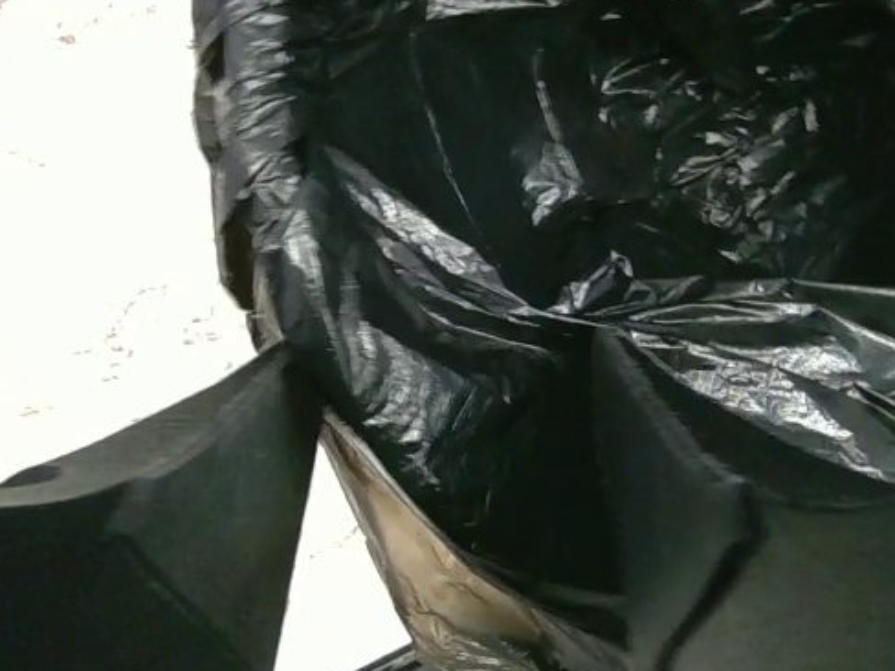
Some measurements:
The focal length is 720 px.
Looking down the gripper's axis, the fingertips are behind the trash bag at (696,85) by 121 millimeters.
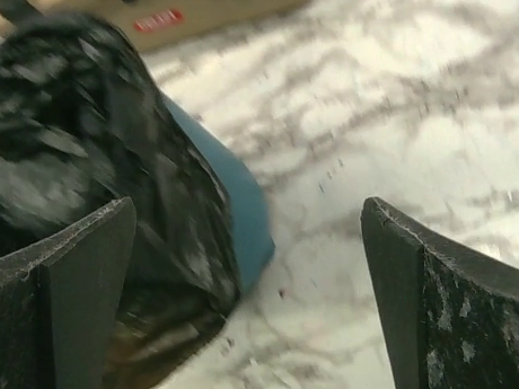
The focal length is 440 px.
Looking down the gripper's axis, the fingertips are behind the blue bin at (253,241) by 139 millimeters.
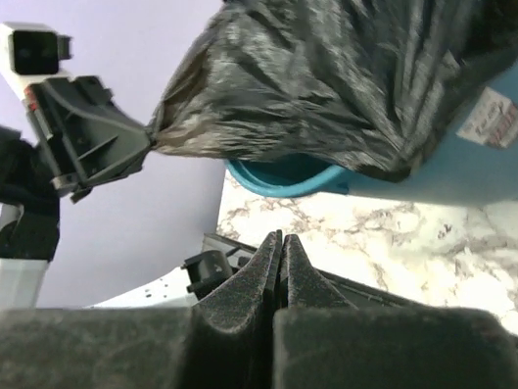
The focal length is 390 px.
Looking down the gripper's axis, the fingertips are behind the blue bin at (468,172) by 97 millimeters.
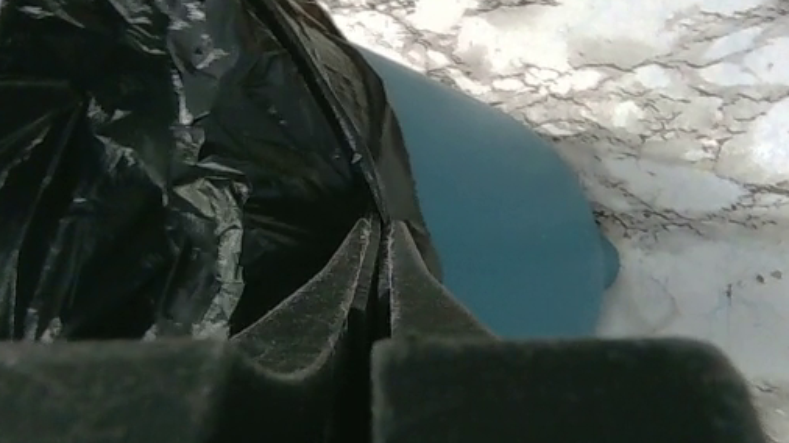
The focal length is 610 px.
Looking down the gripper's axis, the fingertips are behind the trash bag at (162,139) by 101 millimeters.
